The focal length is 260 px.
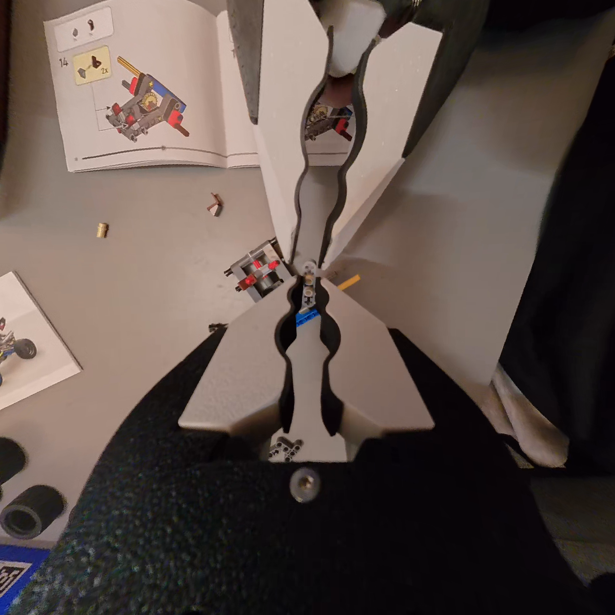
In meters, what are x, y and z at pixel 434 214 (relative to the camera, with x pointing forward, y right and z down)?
(0.217, 0.107, -0.079)

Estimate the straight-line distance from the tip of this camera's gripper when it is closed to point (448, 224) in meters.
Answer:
0.148

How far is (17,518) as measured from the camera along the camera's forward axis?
0.257m

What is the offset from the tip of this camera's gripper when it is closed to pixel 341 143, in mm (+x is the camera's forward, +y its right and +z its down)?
(55, 27, -118)

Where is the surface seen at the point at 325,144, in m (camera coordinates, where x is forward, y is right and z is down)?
(0.208, 0.015, -0.131)

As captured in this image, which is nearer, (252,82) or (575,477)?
(252,82)

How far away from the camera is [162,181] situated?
214 mm

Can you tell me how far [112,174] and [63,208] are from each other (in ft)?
0.171

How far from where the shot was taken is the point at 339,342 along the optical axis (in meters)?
0.091

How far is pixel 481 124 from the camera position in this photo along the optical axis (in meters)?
0.204

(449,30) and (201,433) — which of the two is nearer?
(201,433)

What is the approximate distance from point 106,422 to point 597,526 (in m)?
0.566

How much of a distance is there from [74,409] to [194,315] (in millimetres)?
157

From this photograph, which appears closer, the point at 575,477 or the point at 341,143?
the point at 341,143

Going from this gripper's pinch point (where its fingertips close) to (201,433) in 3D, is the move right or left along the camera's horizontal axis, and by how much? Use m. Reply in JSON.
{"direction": "left", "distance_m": 0.026}

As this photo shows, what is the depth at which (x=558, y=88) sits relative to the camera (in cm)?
19.9

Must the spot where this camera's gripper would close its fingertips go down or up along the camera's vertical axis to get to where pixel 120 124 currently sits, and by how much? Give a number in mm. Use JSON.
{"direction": "up", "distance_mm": 120}

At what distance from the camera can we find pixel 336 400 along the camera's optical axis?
71 mm

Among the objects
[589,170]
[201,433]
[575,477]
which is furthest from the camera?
[575,477]

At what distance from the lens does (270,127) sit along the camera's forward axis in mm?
106

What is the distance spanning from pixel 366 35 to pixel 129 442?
0.563 ft

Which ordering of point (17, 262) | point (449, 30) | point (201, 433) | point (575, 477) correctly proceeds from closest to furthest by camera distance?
point (201, 433) → point (449, 30) → point (17, 262) → point (575, 477)

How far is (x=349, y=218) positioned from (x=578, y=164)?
221mm

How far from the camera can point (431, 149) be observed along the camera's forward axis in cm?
20.8

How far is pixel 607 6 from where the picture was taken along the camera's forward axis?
0.174 meters

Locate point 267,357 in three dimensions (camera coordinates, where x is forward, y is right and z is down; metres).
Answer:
(0.084, -0.013, 0.016)

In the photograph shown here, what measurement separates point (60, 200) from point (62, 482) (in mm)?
282
